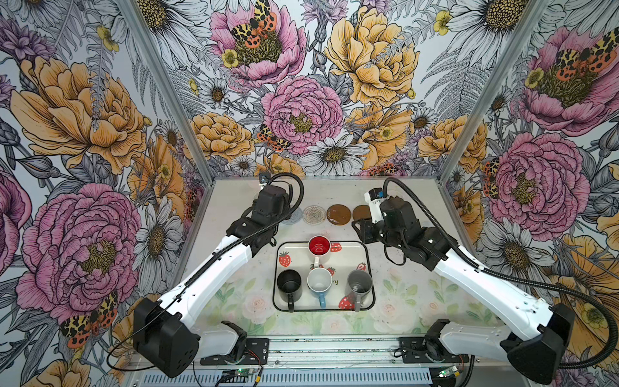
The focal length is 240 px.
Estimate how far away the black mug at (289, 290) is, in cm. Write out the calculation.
Actual span ≈ 13.2 cm
Edges: (289, 269), (289, 312)
Span in pixels = 312 - 269 = 43 px
Distance from the camera = focal length · actual span / span in pixels = 240 · 13.2 / 43 = 73.7 cm
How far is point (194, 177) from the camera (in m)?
1.153
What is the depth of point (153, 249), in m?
0.851
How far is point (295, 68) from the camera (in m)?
0.896
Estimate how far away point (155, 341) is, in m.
0.424
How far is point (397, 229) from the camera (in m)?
0.563
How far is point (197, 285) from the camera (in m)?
0.446
